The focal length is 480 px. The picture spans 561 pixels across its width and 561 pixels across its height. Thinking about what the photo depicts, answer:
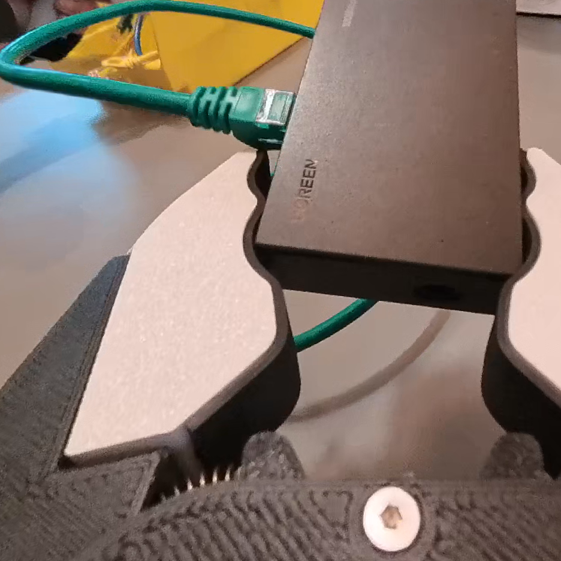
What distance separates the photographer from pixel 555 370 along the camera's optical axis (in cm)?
6.6

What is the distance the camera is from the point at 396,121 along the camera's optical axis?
0.330ft

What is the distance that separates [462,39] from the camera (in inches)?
4.11

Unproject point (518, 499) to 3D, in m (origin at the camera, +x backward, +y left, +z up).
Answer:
(-0.053, -0.026, -0.023)

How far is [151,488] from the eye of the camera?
6.7 centimetres

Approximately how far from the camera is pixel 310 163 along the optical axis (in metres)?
0.101

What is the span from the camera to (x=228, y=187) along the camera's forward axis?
11.1cm

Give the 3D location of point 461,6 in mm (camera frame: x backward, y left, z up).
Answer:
(-108, -47, 72)

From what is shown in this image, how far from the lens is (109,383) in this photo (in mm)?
79

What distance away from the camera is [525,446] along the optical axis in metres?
0.060

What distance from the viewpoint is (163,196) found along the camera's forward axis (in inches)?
13.96

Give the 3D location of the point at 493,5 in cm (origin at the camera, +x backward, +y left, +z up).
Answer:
(-10.7, -5.6, 7.3)
